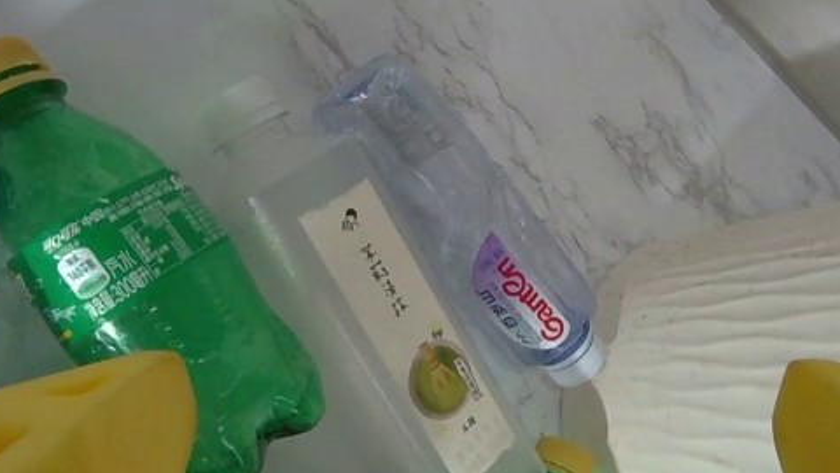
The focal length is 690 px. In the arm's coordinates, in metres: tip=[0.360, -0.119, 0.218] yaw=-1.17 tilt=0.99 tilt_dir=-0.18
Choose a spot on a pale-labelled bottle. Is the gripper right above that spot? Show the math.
Pale-labelled bottle: at (384, 356)
Spot straight below the gripper: (131, 365)
Error right in the image ≈ 0.071 m
Error up in the image ≈ 0.004 m
Image right, in the arm's axes = (cos(yaw), sin(yaw)) = (cos(-1.17), sin(-1.17)) = (0.390, -0.921)
Image up, in the arm's axes = (-sin(yaw), cos(yaw)) = (0.921, 0.390)
Move = error right × image right + error up × image up = 0.071 × (0.390, -0.921) + 0.004 × (0.921, 0.390) = (0.031, -0.064) m
Goal = tip + move = (0.360, -0.119) + (0.031, -0.064) = (0.391, -0.183) m
Length of the move = √(0.031² + (-0.064)²) = 0.071 m
Lined up (within 0.02 m)? 0.071 ≥ 0.02, so no
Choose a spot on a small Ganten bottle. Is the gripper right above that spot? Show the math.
Small Ganten bottle: at (480, 233)
Spot straight below the gripper: (131, 365)
Error right in the image ≈ 0.121 m
Error up in the image ≈ 0.057 m
Image right, in the arm's axes = (cos(yaw), sin(yaw)) = (cos(-1.17), sin(-1.17)) = (0.390, -0.921)
Image up, in the arm's axes = (-sin(yaw), cos(yaw)) = (0.921, 0.390)
Move = error right × image right + error up × image up = 0.121 × (0.390, -0.921) + 0.057 × (0.921, 0.390) = (0.100, -0.089) m
Goal = tip + move = (0.360, -0.119) + (0.100, -0.089) = (0.460, -0.208) m
Length of the move = √(0.100² + (-0.089)²) = 0.134 m
Lined up (within 0.02 m)? 0.134 ≥ 0.02, so no
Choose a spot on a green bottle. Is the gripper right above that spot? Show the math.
Green bottle: at (147, 286)
Spot straight below the gripper: (131, 365)
Error right in the image ≈ -0.013 m (as if seen from straight overhead; perspective puts the point's pixel right of the landing spot)
Error up in the image ≈ 0.024 m
Image right, in the arm's axes = (cos(yaw), sin(yaw)) = (cos(-1.17), sin(-1.17)) = (0.390, -0.921)
Image up, in the arm's axes = (-sin(yaw), cos(yaw)) = (0.921, 0.390)
Move = error right × image right + error up × image up = -0.013 × (0.390, -0.921) + 0.024 × (0.921, 0.390) = (0.017, 0.021) m
Goal = tip + move = (0.360, -0.119) + (0.017, 0.021) = (0.377, -0.098) m
Length of the move = √(0.017² + 0.021²) = 0.027 m
Lined up (within 0.02 m)? 0.027 ≥ 0.02, so no
